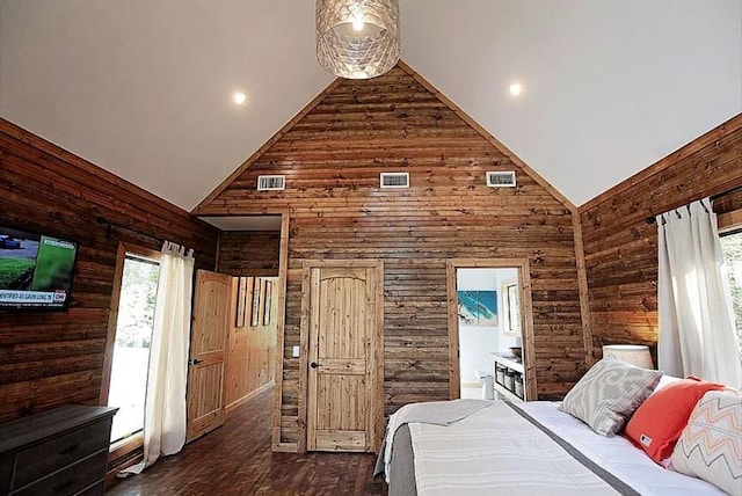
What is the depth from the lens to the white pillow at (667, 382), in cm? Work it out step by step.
Edges: (652, 393), (682, 378)
Real size parallel to the image plane ≈ 20.4 cm
Apparent size = √((682 − 652)² + (393 − 378)²) = 34 px
Focal length ≈ 380 px
Depth = focal length × real size ÷ apparent size = 380 × 20.4 ÷ 34 = 228.0 cm
